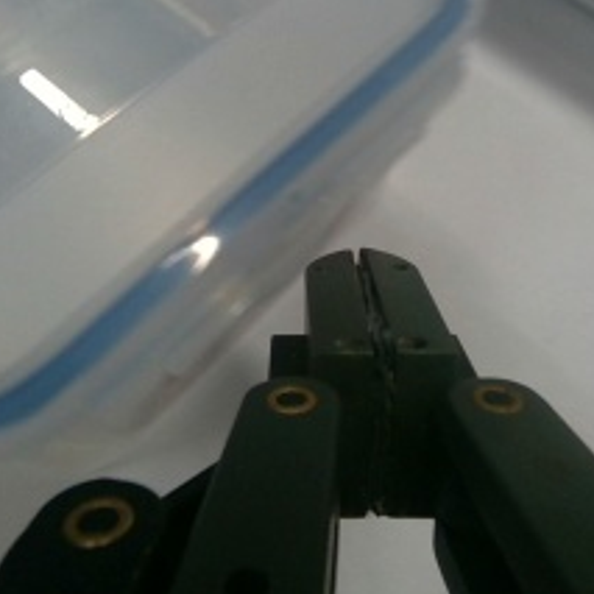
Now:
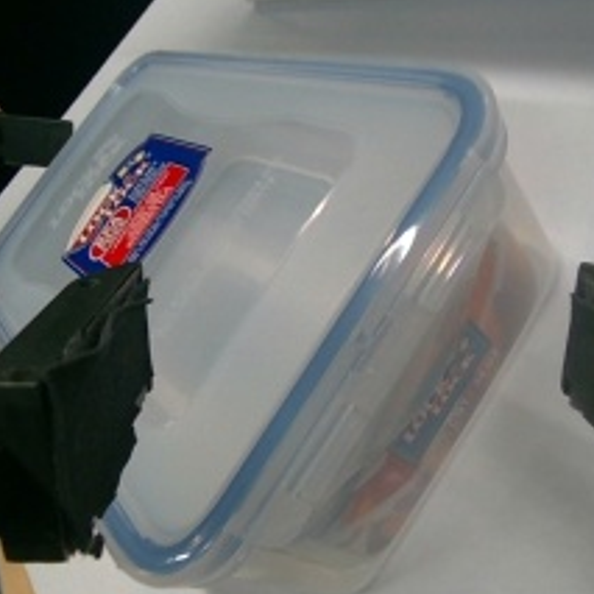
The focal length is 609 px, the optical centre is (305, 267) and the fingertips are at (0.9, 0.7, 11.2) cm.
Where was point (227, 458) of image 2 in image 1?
[55, 301]
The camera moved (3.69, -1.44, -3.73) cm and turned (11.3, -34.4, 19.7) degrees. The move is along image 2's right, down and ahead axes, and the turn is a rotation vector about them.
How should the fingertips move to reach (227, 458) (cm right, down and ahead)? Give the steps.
In image 1: (55, 301)
Lens distortion: small
Without the rotation = (55, 301) rotated by (-11.3, 34.4, -19.7) degrees = (475, 440)
Disparity in x = 475 - 227 = 248 px
Pixels from centre = 475 - 305 = 170 px
Depth = (focal length * move right - pixels from centre * move ahead) / disparity = (609 * 3.69 - 170 * (-3.73)) / 248 = (2247.21 - (-634.1)) / 248 = 2881.31 / 248 = 11.6 cm
Right of the camera = (x - centre x) * depth / focal length = (227 - 305) * 11.6 / 609 = -1.5 cm
Down from the camera = (y - centre y) * depth / focal length = (458 - 267) * 11.6 / 609 = 3.6 cm
Offset = (right, down, depth) - fingertips = (-1.5, 3.6, 11.6) - (0.9, 0.7, 11.2) = (-2.4, 2.9, 0.4) cm
Would the fingertips close on that exact spot? no
